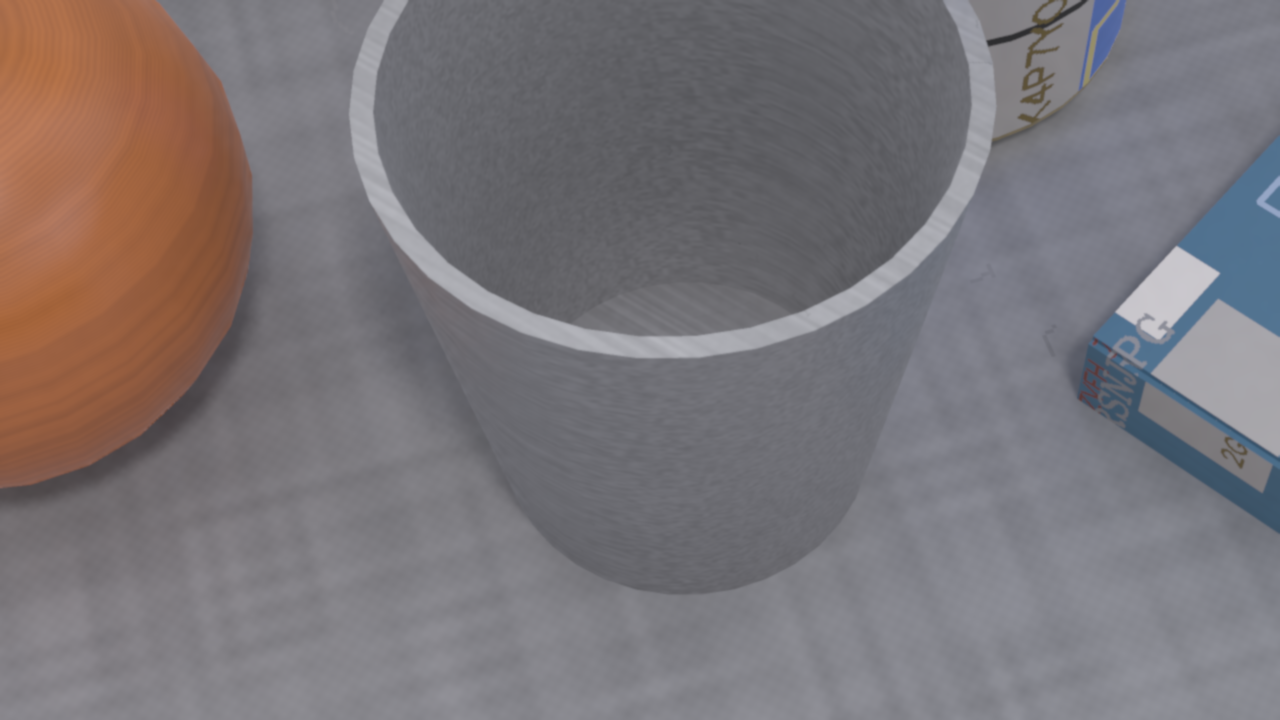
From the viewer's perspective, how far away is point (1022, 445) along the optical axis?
1.191ft

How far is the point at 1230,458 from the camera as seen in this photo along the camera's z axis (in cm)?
34.8

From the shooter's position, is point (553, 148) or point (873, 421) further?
point (553, 148)

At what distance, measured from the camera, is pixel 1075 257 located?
0.38m

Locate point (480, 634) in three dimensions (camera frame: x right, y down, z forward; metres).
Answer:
(-0.023, 0.040, 0.349)

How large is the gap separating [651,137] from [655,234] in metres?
0.02

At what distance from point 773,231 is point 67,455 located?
0.11 m

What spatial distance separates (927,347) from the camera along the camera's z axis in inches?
14.70

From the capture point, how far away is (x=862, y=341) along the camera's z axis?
0.948ft

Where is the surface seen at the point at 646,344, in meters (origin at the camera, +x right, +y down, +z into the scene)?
(0.001, -0.002, 0.277)

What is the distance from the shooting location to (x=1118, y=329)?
0.35 metres

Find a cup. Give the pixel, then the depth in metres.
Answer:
[676, 234], 0.369 metres

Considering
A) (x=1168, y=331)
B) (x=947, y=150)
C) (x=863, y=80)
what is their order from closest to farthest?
(x=947, y=150)
(x=863, y=80)
(x=1168, y=331)

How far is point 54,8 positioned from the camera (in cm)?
32.5

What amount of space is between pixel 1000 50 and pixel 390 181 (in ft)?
0.39

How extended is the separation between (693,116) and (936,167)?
0.05 meters

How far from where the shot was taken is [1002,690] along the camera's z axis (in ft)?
1.12

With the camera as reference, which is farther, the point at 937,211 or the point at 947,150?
the point at 947,150
